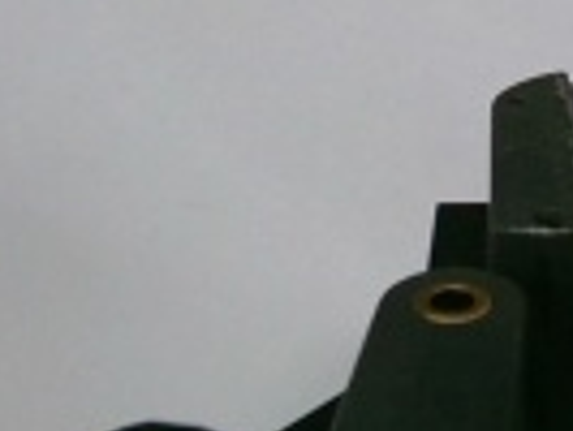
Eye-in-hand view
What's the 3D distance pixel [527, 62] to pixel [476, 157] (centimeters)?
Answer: I'd say 3.4 centimeters.
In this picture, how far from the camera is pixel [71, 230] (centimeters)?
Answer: It's 27.2 centimeters away.
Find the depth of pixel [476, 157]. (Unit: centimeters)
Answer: About 23.9 centimeters from the camera.
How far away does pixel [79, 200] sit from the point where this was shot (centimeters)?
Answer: It's roughly 27.7 centimeters from the lens.
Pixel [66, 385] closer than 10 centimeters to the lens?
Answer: no
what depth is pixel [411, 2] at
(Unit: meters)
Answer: Around 0.281 meters.
